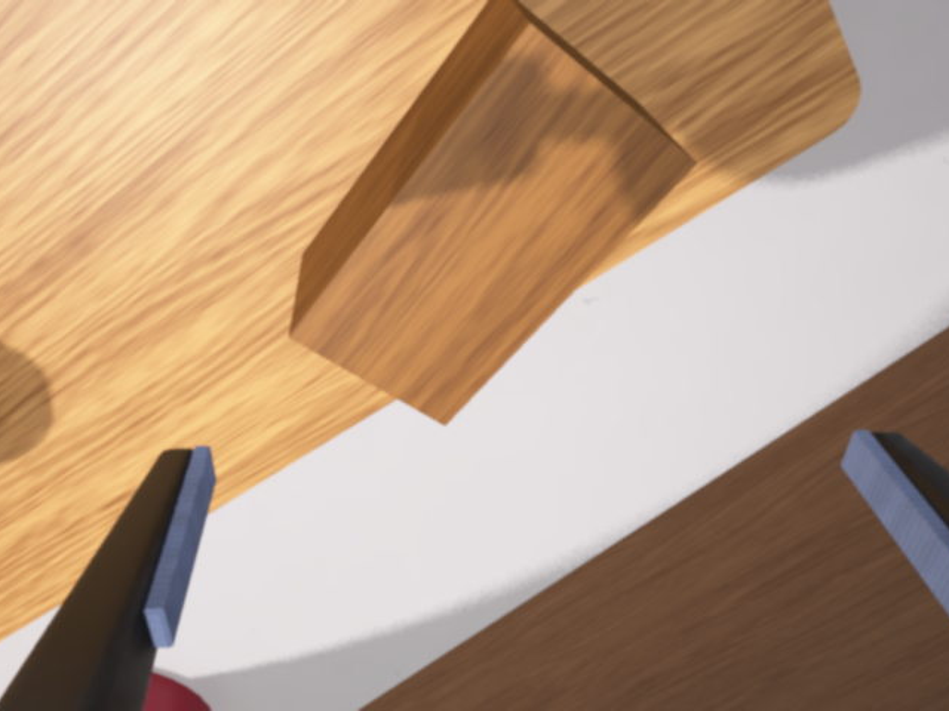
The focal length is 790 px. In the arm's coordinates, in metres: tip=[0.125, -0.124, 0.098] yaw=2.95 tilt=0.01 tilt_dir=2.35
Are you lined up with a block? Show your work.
Block: at (481, 214)
Spot straight below the gripper: (479, 243)
Error right in the image: about 0.001 m
Error up in the image: about 0.007 m
Image right, in the arm's axes = (cos(yaw), sin(yaw)) = (cos(2.95), sin(2.95)) = (-0.982, 0.190)
Image up, in the arm's axes = (-sin(yaw), cos(yaw)) = (-0.190, -0.982)
Move = error right * image right + error up * image up = 0.001 * (-0.982, 0.190) + 0.007 * (-0.190, -0.982) = (-0.002, -0.007) m
Target = tip + move = (0.125, -0.124) + (-0.002, -0.007) = (0.123, -0.131) m
Distance to move = sqrt((-0.002)^2 + (-0.007)^2) = 0.007 m
Lined up (within 0.02 m)? 0.007 < 0.02, so yes
